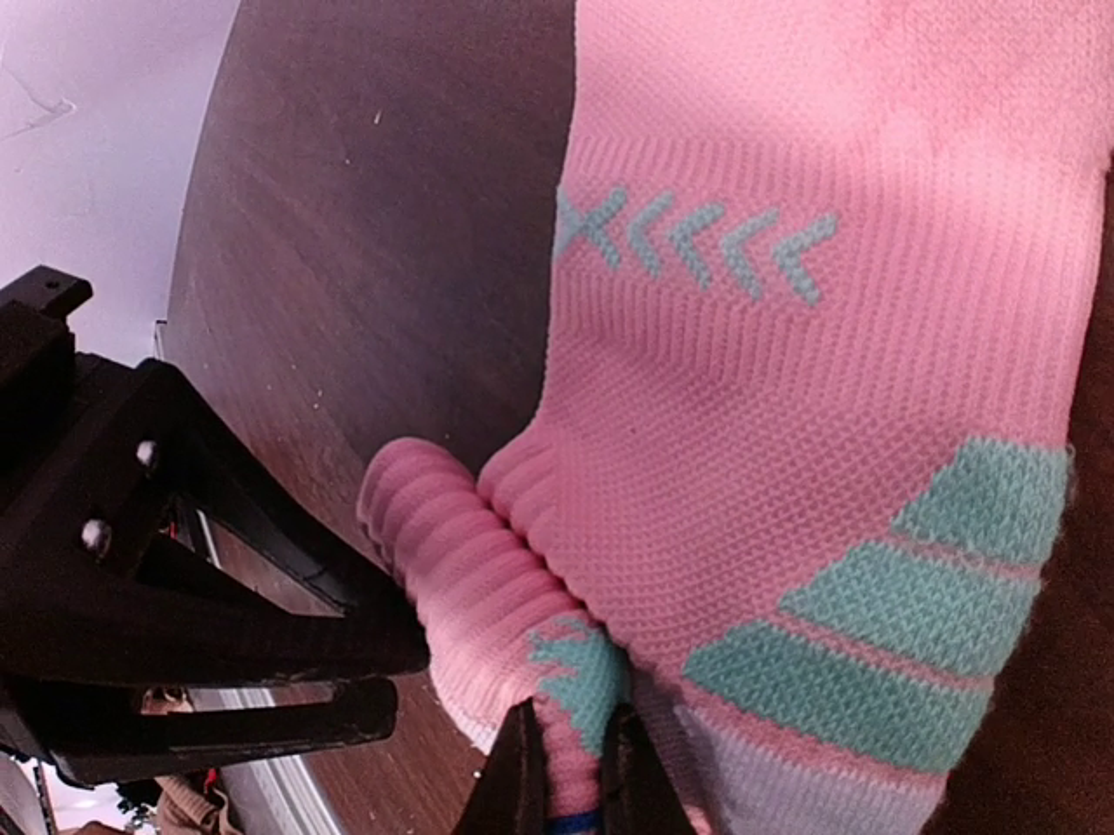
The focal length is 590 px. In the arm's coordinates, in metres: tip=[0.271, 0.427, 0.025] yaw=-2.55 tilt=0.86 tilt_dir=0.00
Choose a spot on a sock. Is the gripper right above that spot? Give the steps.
Sock: at (512, 642)
Where the gripper would land: (611, 711)
Offset right in the image ~ -0.003 m
Offset up in the image ~ 0.019 m
Image right, in the arm's axes = (cos(yaw), sin(yaw)) = (cos(-2.55), sin(-2.55)) = (-0.830, -0.558)
Image up, in the arm's axes = (-sin(yaw), cos(yaw)) = (0.558, -0.830)
Move = offset right * image right + offset up * image up = -0.003 * (-0.830, -0.558) + 0.019 * (0.558, -0.830) = (0.013, -0.014) m
Target = tip + move = (0.271, 0.427) + (0.013, -0.014) = (0.284, 0.413) m
Length of the move = sqrt(0.013**2 + (-0.014)**2) = 0.019 m
Lined up (within 0.02 m)? 0.019 < 0.02, so yes
